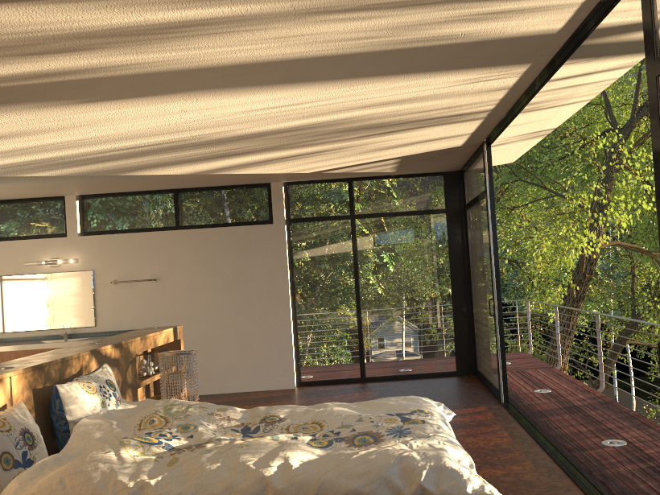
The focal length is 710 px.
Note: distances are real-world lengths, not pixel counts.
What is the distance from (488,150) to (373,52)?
12.4ft

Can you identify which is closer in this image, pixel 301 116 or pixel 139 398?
pixel 301 116

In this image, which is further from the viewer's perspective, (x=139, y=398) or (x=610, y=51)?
(x=139, y=398)

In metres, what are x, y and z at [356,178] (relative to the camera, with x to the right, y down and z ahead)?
(0.32, -0.84, 8.66)

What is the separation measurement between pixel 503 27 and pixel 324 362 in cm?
595

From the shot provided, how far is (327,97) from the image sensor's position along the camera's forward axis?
3863 mm

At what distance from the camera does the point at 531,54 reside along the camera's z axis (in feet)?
12.6

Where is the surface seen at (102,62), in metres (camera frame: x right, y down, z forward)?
(-0.83, -0.68, 2.70)

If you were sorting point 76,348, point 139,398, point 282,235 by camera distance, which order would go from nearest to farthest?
point 76,348 < point 139,398 < point 282,235

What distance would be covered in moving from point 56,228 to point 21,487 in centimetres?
652

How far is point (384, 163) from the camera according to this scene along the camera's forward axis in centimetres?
674

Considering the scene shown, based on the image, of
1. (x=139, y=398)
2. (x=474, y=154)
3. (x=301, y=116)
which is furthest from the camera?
(x=474, y=154)

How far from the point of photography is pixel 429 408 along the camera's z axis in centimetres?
377

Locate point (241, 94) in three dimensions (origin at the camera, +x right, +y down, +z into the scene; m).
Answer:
(-0.42, -0.73, 3.48)

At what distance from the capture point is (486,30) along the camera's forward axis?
3234mm

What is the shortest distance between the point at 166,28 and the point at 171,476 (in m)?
1.66

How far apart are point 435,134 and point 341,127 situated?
1.26 metres

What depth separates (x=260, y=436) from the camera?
11.4 ft

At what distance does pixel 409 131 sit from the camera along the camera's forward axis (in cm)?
536

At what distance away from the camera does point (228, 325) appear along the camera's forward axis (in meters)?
8.61

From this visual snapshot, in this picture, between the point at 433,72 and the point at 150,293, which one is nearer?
the point at 433,72

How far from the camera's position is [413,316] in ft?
28.1

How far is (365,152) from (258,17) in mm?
3372
